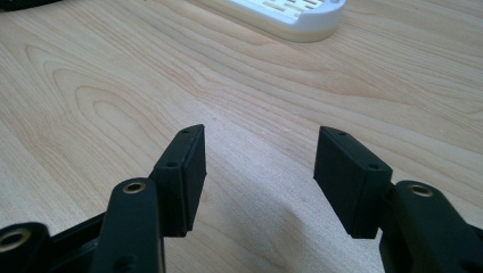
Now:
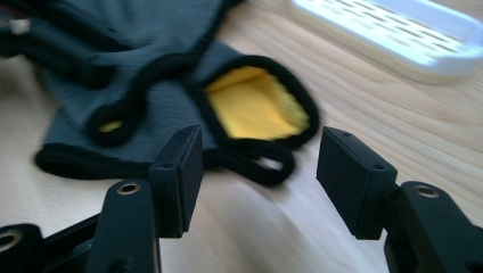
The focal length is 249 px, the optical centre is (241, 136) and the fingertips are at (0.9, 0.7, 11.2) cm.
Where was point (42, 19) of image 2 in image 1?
out of view
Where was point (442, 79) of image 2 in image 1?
[310, 35]
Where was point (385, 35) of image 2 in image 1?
[262, 3]
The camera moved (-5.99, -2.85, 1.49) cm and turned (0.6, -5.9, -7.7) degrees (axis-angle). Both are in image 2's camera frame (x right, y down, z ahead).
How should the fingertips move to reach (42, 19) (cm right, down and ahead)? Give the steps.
In image 1: out of view, so can't triangulate
Depth by eye ≈ 13.9 cm
Right of the camera = (x - centre x) · depth / focal length = (42 - 241) · 13.9 / 249 = -11.1 cm
Down from the camera = (y - centre y) · depth / focal length = (19 - 136) · 13.9 / 249 = -6.5 cm
From the fingertips = (right, down, depth) - fingertips = (-11.1, -6.5, 13.9) - (0.9, 0.7, 11.2) = (-12.0, -7.2, 2.7) cm
Is that point where the fingertips would close? no
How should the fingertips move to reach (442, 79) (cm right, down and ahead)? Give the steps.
In image 1: (310, 35)
Lens distortion: small
With the camera's turn undone = (310, 35) rotated by (-0.6, 5.9, 7.7) degrees = (352, 47)
Parallax in x = 352 - 442 = -90 px
Pixels from centre = 352 - 241 = 111 px
Depth = (focal length · move right - pixels from centre · move ahead) / parallax = (249 · (-5.99) - 111 · 1.49) / (-90) = (-1491.51 - 165.39) / (-90) = -1656.9 / (-90) = 18.4 cm
Right of the camera ≈ 15.1 cm
Down from the camera ≈ -4.3 cm
From the fingertips = (right, down, depth) - fingertips = (15.1, -4.3, 18.4) - (0.9, 0.7, 11.2) = (14.2, -5.0, 7.2) cm
Is that point where the fingertips would close? no
